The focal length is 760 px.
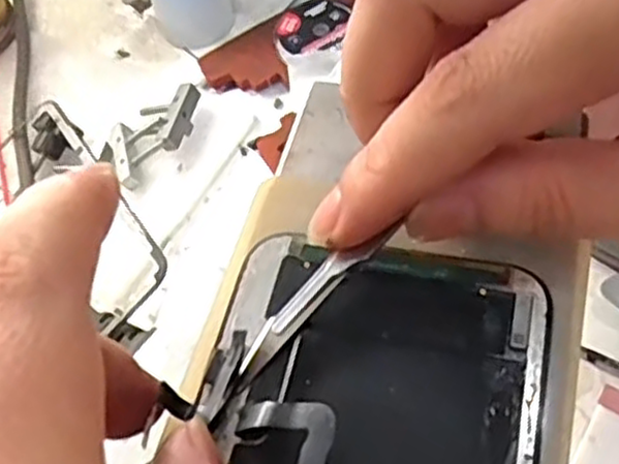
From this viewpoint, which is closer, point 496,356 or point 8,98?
point 496,356

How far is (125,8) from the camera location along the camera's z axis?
47.0cm

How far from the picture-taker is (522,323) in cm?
15.5

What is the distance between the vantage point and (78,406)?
0.09 meters

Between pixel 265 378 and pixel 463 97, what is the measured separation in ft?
0.23

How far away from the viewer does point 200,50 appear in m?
0.44

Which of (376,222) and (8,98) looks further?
(8,98)

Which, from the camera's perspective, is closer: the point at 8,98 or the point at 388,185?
the point at 388,185

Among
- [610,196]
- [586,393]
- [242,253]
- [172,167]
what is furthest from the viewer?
[172,167]

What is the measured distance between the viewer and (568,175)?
0.15 meters

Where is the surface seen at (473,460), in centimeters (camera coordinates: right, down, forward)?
(3.1, 4.3, 14.4)

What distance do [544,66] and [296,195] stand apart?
0.249ft

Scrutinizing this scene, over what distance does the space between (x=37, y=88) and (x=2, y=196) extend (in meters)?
0.07

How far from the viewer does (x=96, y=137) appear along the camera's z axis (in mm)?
400

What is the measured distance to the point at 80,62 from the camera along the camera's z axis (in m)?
0.44

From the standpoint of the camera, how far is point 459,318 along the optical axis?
0.16 meters

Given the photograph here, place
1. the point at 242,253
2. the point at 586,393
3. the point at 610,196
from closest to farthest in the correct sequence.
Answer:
the point at 610,196
the point at 242,253
the point at 586,393

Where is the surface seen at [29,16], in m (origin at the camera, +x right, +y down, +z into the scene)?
(-0.171, -0.132, 0.473)

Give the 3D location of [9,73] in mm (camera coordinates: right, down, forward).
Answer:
(-168, -89, 437)

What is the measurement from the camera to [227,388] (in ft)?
0.52

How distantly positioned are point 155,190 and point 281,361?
0.766 feet

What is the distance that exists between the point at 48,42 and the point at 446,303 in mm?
368
